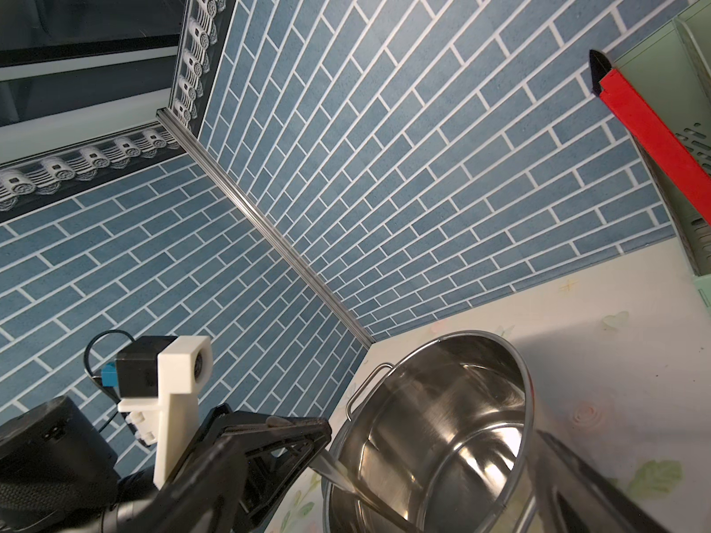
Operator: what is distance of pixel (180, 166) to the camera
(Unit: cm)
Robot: ~94.5 cm
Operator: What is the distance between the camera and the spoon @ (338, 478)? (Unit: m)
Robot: ~0.261 m
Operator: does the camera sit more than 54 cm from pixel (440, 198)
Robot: yes
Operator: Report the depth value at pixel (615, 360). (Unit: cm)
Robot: ~38.5 cm
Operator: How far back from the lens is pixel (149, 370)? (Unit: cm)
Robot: ~21.7 cm
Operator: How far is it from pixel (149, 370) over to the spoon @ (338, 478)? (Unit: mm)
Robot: ~173 mm
